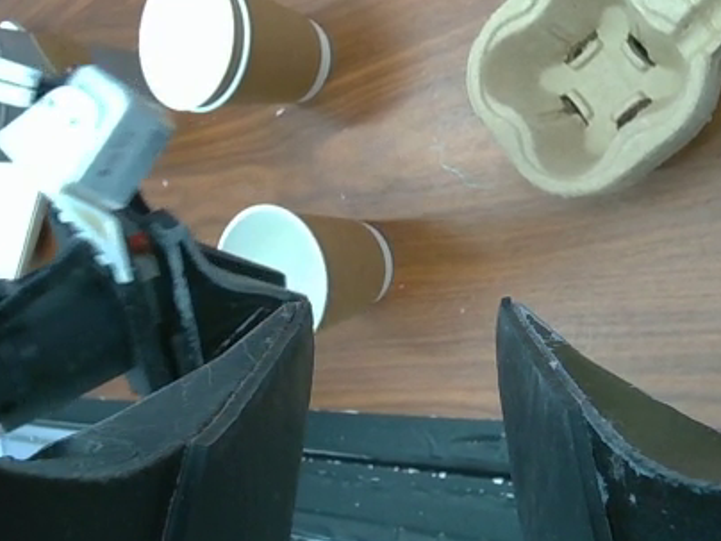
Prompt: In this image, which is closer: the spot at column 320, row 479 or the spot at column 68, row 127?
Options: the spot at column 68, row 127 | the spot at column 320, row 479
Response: the spot at column 68, row 127

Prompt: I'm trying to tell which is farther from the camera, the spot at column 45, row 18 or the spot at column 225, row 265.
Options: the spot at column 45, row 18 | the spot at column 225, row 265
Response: the spot at column 45, row 18

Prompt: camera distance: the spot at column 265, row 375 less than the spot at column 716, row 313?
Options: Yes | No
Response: Yes

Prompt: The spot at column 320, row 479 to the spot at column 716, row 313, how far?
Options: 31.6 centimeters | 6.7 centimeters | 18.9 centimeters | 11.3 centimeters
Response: 31.6 centimeters

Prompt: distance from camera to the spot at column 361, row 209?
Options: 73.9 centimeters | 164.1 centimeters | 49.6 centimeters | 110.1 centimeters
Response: 49.6 centimeters

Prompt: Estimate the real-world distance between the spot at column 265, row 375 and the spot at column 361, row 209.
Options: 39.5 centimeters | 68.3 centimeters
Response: 39.5 centimeters

